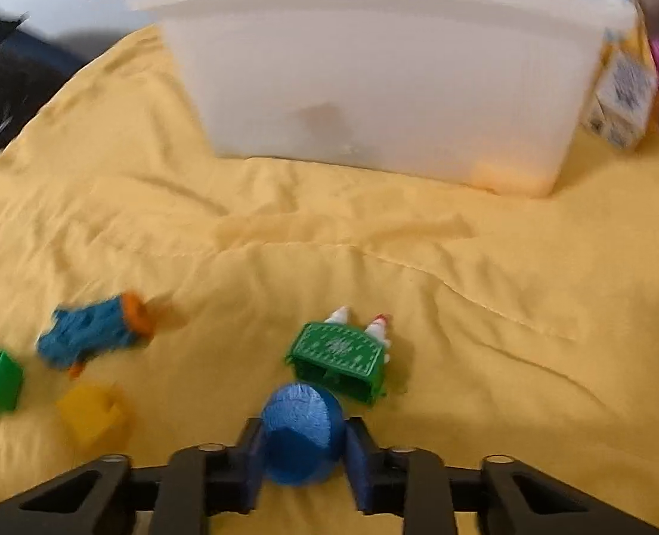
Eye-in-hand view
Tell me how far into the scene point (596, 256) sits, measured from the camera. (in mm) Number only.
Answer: 214
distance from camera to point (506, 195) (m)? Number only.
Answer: 0.257
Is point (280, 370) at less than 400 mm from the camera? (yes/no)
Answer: Yes
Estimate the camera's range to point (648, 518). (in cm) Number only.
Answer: 12.1
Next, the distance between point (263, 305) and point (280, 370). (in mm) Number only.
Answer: 36
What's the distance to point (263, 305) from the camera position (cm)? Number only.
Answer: 21.2
